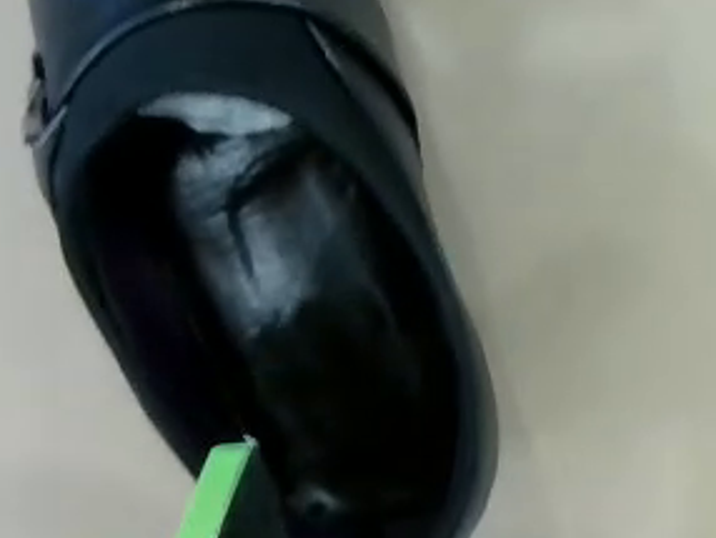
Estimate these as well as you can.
distance camera the spot at pixel x=236, y=261
0.171 m
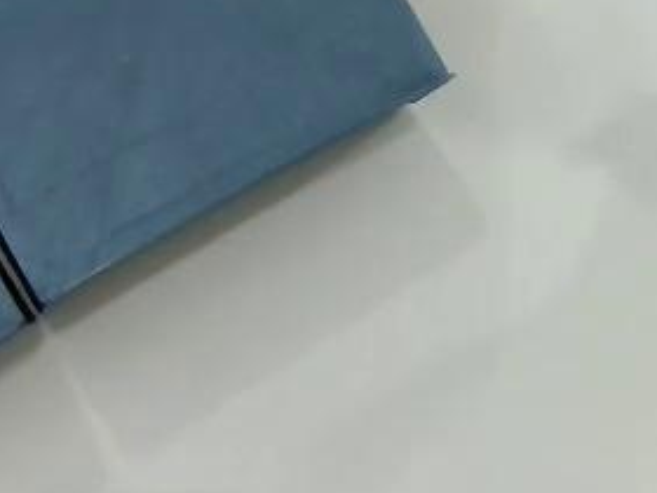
distance camera the stand near x=130, y=12
0.359 m
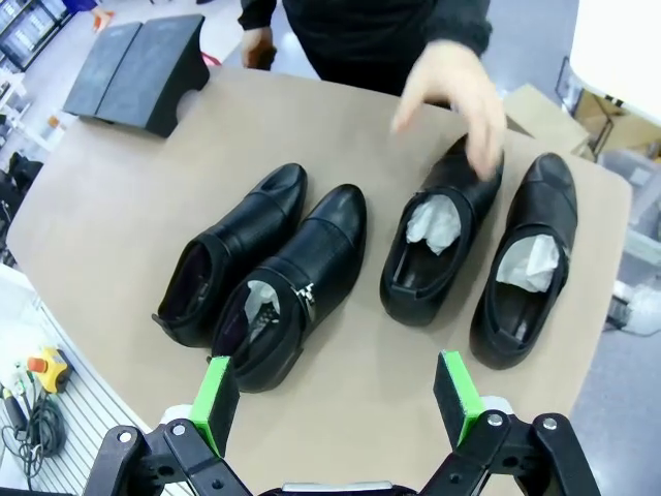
distance camera the spot at pixel x=525, y=124
1.250 m
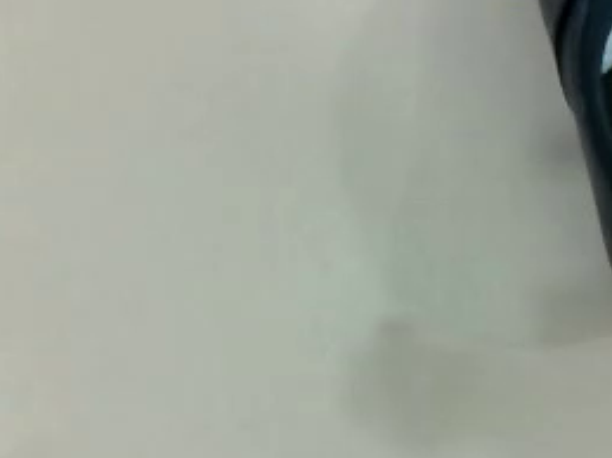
distance camera the spot at pixel x=133, y=83
0.365 m
